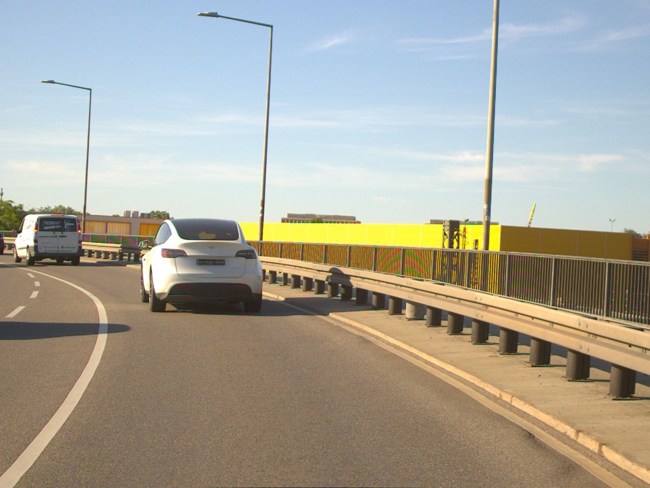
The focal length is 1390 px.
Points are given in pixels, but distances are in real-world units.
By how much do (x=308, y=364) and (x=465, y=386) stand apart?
2333 millimetres

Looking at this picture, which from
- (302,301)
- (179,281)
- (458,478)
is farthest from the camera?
(302,301)

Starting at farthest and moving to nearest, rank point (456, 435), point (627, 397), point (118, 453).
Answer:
point (627, 397) → point (456, 435) → point (118, 453)

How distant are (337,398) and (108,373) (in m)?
2.71

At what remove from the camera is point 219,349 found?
16.3 m

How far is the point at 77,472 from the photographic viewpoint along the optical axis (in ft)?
27.4

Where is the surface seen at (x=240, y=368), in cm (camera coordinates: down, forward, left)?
(128, 1437, 87)

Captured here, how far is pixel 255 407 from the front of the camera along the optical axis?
1135 centimetres

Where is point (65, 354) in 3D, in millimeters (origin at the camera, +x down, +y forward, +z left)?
(1219, 15478, 2895)

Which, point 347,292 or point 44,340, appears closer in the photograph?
point 44,340

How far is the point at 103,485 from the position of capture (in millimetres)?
7965

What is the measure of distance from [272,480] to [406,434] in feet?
6.72

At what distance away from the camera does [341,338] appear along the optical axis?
18.1 meters

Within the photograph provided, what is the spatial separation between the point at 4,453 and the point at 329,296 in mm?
17268

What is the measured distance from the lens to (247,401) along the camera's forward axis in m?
11.7

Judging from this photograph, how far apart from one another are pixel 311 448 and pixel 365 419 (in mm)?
1456

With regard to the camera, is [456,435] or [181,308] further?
[181,308]

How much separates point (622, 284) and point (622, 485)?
12.4 meters

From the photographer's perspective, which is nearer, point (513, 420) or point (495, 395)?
point (513, 420)

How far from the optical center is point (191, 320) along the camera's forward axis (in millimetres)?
20566

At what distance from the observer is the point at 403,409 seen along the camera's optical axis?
37.3 ft

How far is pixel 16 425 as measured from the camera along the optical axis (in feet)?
33.3

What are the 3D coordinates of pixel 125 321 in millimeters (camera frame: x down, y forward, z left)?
(1113, 20252, 2903)
